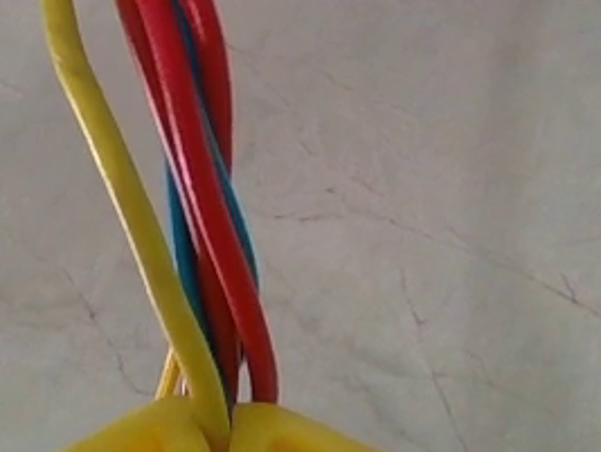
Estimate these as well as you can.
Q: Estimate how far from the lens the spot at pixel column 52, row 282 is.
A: about 30.2 cm
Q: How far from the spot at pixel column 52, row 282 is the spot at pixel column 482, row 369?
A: about 14.8 cm
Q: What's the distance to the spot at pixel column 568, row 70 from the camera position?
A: about 25.3 cm
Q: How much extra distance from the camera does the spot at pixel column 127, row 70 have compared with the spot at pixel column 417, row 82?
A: about 5.3 cm
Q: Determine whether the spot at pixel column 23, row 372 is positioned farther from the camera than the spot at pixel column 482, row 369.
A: yes
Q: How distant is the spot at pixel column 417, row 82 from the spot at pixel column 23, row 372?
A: about 15.9 cm
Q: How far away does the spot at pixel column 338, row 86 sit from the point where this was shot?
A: about 28.3 cm
